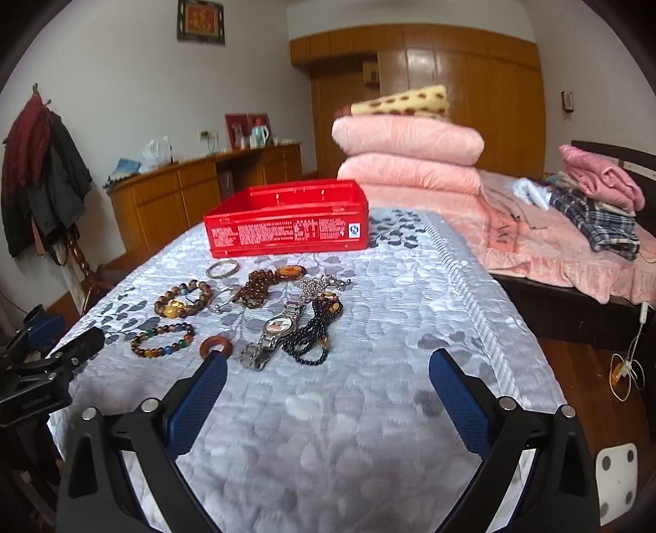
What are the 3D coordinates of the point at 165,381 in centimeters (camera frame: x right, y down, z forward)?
(-13.6, 8.6, 16.8)

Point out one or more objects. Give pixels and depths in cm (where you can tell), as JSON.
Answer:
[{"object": "shallow red plastic box", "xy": [287, 224], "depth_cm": 33.8}, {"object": "brown wooden ring", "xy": [216, 345]}, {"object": "grey leaf-patterned quilt", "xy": [369, 410], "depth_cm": 14.6}]

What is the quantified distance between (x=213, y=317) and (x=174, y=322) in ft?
0.16

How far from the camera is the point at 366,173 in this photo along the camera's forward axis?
1.00m

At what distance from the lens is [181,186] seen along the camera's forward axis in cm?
149.5

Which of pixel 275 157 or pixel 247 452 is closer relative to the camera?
pixel 247 452

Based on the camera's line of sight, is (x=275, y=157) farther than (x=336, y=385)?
Yes

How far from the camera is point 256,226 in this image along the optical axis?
339 mm

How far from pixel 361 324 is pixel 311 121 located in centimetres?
447.4

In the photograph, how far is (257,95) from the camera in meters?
2.46

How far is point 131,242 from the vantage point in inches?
55.84

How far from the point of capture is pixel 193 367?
7.18 inches

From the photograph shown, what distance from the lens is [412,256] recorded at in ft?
1.07

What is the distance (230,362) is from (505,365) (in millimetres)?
225

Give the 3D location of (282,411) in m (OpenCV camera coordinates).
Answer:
(-0.030, 0.088, 0.150)

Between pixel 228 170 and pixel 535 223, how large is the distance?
2.15 metres

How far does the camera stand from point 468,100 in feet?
7.42

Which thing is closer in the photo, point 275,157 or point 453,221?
point 453,221
